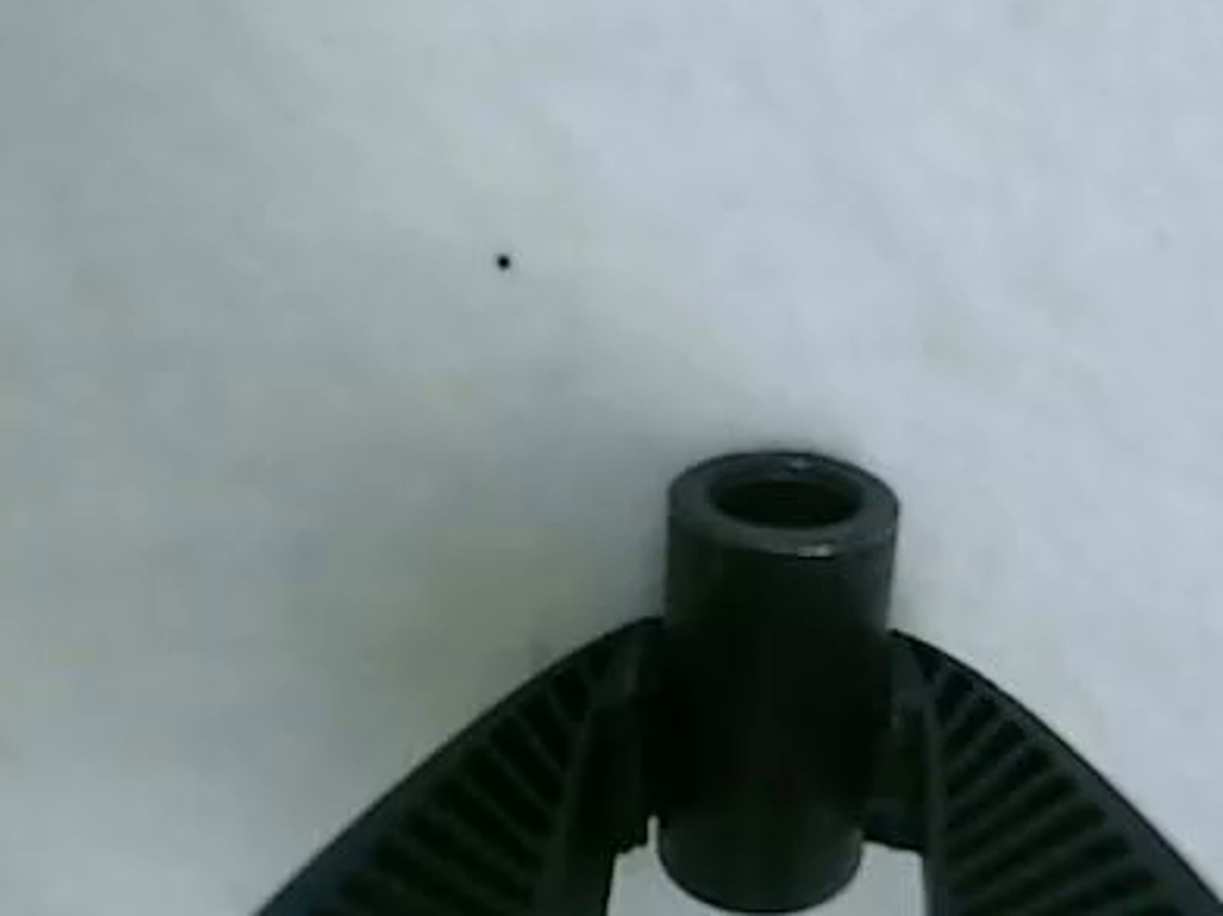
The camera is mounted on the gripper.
I'd like the real length of the black sleeve, please. Give it in m. No need to be exact.
0.05 m

Could you tell me the width of the black sleeve (m)? No need to be exact.
0.02 m

distance camera the black sleeve
Give it in m. No need to be exact.
0.12 m

